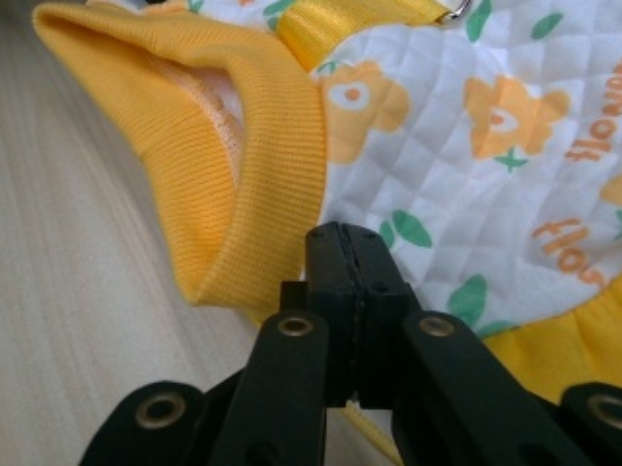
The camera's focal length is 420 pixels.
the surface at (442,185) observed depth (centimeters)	10.0
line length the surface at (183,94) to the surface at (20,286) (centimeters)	8.2
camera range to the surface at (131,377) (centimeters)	11.5
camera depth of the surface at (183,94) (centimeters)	10.3
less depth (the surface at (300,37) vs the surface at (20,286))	surface at (300,37)
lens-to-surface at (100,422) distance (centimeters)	11.1
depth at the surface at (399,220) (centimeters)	9.7
